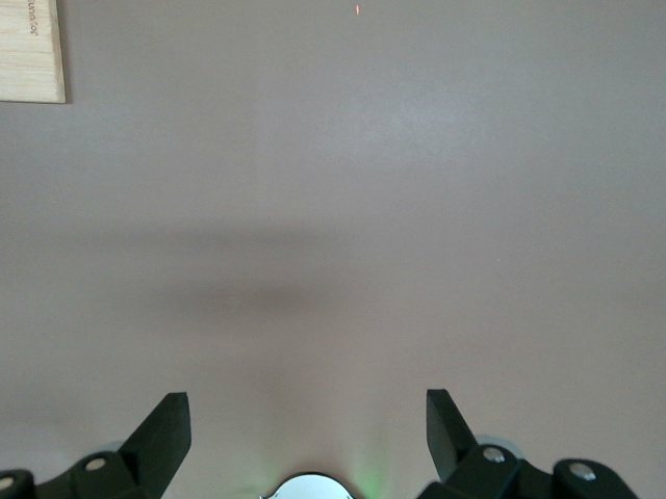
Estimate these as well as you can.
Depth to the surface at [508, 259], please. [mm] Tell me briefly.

Around 614 mm.

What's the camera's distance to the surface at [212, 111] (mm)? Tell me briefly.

The surface at [212, 111] sits about 578 mm away.

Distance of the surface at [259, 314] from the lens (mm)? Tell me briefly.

The surface at [259, 314] sits about 641 mm away.

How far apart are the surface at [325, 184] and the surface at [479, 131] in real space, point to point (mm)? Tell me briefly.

Estimated: 234 mm.

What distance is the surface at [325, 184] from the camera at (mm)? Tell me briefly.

597 mm.

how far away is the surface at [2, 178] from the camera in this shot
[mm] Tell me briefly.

Roughly 603 mm from the viewpoint.

